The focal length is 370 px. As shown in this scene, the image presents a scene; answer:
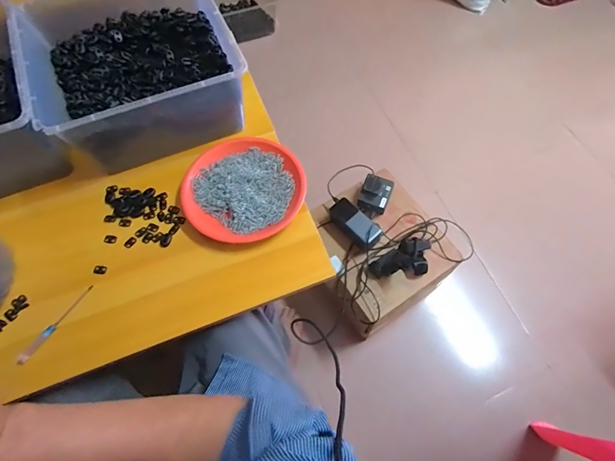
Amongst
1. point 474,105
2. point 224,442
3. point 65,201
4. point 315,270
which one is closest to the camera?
point 224,442

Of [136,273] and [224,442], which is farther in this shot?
[136,273]

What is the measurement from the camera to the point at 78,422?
0.320 metres

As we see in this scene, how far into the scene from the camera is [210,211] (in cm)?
60.2

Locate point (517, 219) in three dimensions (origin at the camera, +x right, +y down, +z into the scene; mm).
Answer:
(699, -36, 1163)

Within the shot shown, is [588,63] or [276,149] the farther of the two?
[588,63]

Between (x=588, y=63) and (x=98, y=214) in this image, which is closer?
(x=98, y=214)

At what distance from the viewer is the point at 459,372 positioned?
3.502 feet

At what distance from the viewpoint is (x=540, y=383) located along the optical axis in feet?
3.012

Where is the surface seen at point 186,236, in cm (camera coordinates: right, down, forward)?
(-18.6, 1.0, 59.3)

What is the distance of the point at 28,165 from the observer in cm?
61.6

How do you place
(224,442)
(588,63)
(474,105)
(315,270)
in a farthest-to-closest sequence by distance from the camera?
(588,63) > (474,105) > (315,270) > (224,442)

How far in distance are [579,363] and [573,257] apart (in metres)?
0.326

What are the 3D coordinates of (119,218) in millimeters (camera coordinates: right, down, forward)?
(-293, -19, 607)

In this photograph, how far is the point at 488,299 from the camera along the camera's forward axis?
107.9 cm

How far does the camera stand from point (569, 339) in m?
0.924

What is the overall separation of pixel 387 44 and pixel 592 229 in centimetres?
104.9

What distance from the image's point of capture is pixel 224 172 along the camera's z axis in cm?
62.0

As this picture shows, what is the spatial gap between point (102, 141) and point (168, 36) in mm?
242

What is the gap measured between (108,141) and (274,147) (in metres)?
0.257

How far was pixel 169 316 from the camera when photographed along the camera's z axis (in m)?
0.545

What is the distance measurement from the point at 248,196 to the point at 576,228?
3.467ft

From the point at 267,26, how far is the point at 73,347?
1404 mm
